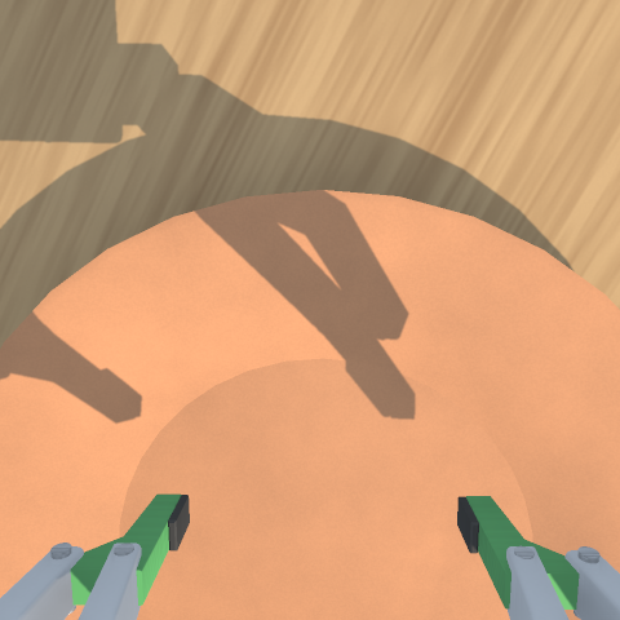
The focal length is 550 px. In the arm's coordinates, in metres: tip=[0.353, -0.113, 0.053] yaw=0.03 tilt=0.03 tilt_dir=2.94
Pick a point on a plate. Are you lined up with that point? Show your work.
Plate: pixel (331, 421)
Where the gripper would land: (325, 473)
Gap right in the picture: about 0.003 m
Gap up in the picture: about 0.019 m
Picture right, in the arm's axes = (cos(yaw), sin(yaw)) = (cos(0.03), sin(0.03)) = (1.000, 0.030)
Picture up, in the arm's axes = (-sin(yaw), cos(yaw)) = (-0.030, 1.000)
Move = gap right * picture right + gap up * picture up = 0.003 * (1.000, 0.030) + 0.019 * (-0.030, 1.000) = (0.002, 0.019) m
Target = tip + move = (0.353, -0.113) + (0.002, 0.019) = (0.355, -0.094) m
Distance to move = sqrt(0.002^2 + 0.019^2) = 0.019 m
Lined up (within 0.02 m)? 0.019 < 0.02, so yes
